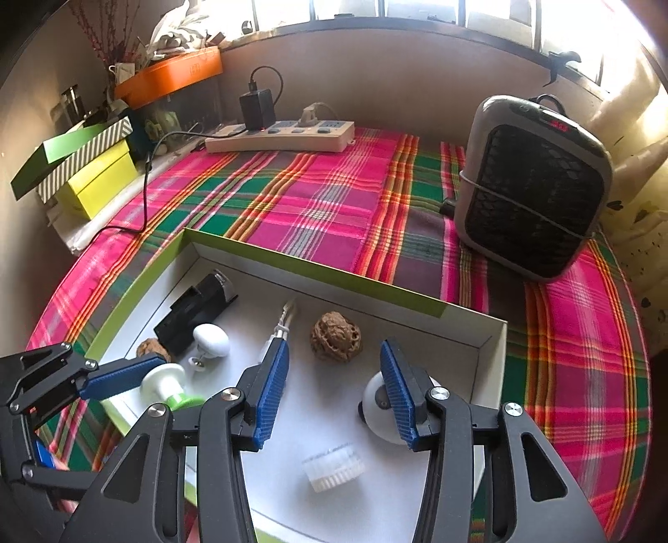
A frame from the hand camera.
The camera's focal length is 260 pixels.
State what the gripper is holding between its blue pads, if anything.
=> Nothing; the jaws are empty.
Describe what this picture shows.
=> Black gripper jaws with blue pads reach over a shallow white box of small items, including a walnut, on a table with a colourful plaid cloth, with a power strip and a small grey heater behind it.
Check: point column 292, row 463 nearer than 3 inches to camera?
=> no
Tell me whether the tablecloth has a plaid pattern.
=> Yes, the tablecloth has a plaid pattern.
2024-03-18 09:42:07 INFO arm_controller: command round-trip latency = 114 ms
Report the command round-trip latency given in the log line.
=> The command round-trip latency is 114 ms.
What's the z-distance of the plaid cloth located at column 317, row 201 from the camera? (Unit: inches) Digits only.
=> 9.8
